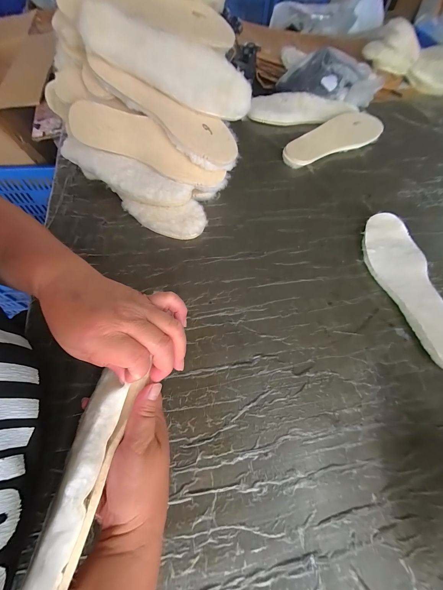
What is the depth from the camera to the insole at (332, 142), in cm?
56.4
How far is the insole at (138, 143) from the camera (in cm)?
41.5
